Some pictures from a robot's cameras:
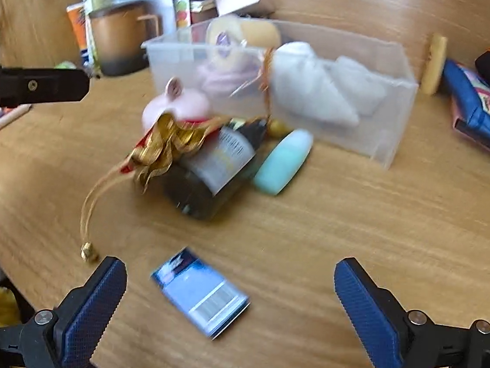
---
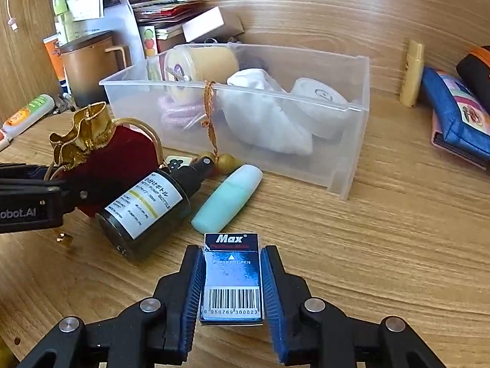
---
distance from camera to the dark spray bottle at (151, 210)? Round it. 15 centimeters
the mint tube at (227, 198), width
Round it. 2 centimeters
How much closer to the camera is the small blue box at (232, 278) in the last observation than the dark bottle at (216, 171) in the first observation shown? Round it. 4 centimeters
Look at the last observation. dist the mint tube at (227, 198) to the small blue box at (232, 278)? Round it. 9 centimeters
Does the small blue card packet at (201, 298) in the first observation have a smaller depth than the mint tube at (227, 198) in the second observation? yes
